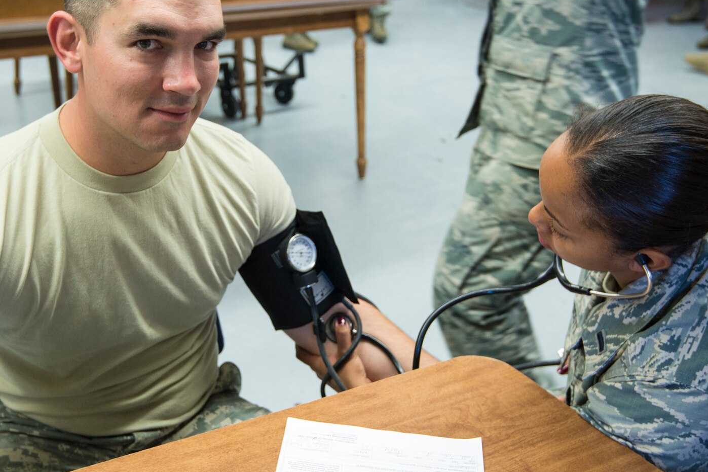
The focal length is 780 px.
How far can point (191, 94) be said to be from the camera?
3.24ft

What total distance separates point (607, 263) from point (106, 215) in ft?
2.17

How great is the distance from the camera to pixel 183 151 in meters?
1.16

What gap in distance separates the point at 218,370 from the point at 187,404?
0.11 meters

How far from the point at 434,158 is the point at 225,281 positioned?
230 cm

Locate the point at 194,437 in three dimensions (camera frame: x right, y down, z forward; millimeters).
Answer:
(-187, 235, 917)

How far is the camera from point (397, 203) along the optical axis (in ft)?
9.76

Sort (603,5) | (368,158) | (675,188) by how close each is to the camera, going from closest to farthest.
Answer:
(675,188) < (603,5) < (368,158)

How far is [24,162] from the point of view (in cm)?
104

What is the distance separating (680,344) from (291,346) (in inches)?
53.6

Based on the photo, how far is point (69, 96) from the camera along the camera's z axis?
366cm

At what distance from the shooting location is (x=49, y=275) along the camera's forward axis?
103 cm

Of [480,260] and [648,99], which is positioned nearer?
[648,99]

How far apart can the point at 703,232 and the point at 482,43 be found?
105 centimetres

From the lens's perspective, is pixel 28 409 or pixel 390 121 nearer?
pixel 28 409

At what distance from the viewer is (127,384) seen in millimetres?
1189

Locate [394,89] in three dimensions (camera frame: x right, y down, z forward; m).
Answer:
(0.22, -0.81, 4.29)

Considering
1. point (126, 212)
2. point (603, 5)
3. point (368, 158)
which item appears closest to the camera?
point (126, 212)

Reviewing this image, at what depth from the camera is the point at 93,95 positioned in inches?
39.4

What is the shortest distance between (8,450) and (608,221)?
908mm

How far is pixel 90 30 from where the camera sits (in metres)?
0.98

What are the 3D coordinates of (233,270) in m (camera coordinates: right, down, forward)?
(-0.19, 0.05, 1.22)

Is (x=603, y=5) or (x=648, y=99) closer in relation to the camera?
(x=648, y=99)
